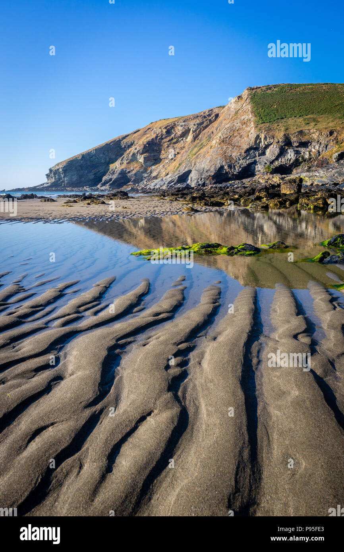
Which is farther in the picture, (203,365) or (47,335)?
(47,335)

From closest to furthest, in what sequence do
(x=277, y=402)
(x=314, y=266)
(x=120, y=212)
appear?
(x=277, y=402)
(x=314, y=266)
(x=120, y=212)

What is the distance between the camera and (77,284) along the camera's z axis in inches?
281

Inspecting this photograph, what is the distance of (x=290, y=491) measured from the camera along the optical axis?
2.03 metres

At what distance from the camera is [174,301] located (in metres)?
5.87

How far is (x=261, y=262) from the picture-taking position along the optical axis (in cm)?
904

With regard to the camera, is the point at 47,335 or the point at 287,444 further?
the point at 47,335

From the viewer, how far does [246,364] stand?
361cm

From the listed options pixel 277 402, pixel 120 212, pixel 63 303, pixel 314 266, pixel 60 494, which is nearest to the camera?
pixel 60 494

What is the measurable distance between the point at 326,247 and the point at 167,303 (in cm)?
901

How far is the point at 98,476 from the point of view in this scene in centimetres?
212

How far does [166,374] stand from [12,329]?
3215mm

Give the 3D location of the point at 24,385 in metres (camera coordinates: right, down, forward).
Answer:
(-1.91, 1.41, 3.18)

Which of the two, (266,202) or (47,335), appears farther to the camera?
(266,202)

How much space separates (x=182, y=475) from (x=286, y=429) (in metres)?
1.19

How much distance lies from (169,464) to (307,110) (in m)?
86.5

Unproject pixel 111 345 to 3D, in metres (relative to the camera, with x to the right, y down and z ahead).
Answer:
(-1.00, 1.15, 4.06)

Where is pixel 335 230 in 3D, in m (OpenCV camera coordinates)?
(10.10, -2.81, 15.18)

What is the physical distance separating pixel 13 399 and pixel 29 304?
3.20 m

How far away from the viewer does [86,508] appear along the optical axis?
1.94 metres

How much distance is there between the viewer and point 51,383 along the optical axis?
3219 mm

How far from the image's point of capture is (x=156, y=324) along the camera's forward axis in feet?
16.0

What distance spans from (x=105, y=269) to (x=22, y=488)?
22.9ft
